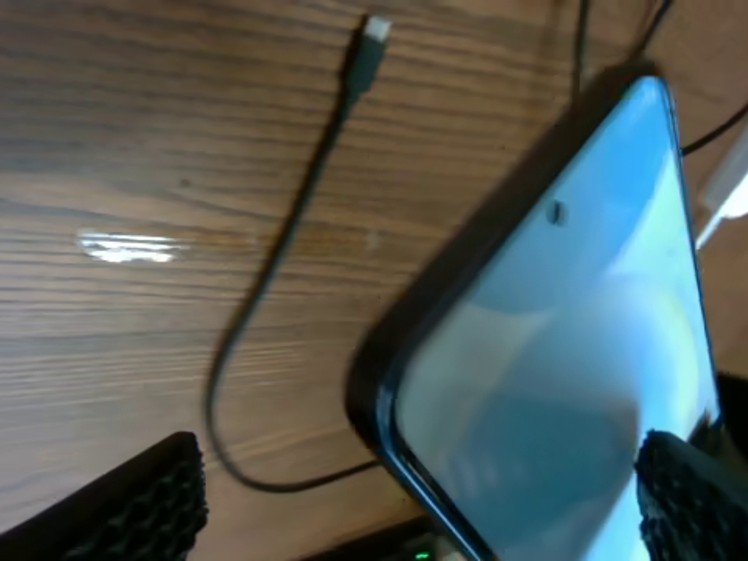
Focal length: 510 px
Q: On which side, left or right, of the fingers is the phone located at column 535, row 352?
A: With respect to the fingers, the phone located at column 535, row 352 is located on the right.
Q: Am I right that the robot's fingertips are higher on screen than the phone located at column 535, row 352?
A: No.
